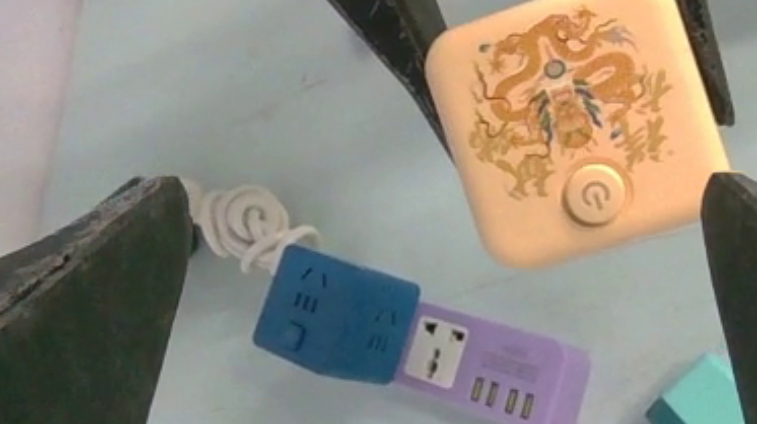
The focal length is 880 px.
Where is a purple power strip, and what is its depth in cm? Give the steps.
Position in the image: (498, 372)
Edges: (406, 347), (581, 399)
Apparent size = √((581 - 406)² + (399 - 347)²) = 183 px
Real size ≈ 10.3 cm
Depth = focal length · real size / apparent size = 880 · 10.3 / 183 = 49.5 cm
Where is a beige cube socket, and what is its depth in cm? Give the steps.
Position in the image: (569, 94)
Edges: (455, 163), (701, 81)
Apparent size = √((701 - 455)² + (163 - 81)²) = 259 px
Real size ≈ 5.6 cm
Depth = focal length · real size / apparent size = 880 · 5.6 / 259 = 19.0 cm
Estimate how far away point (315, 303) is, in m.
0.466
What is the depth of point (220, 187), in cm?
68.0
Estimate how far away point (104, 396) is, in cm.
11.3
